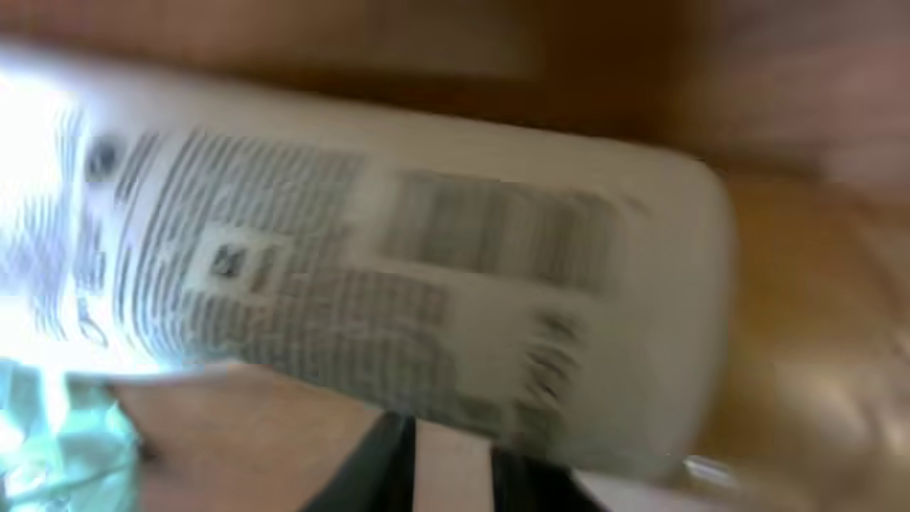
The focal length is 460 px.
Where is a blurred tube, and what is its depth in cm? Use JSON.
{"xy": [427, 270], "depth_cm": 7.6}
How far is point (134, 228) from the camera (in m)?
0.089
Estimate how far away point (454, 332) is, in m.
0.075
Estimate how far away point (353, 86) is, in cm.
9.0
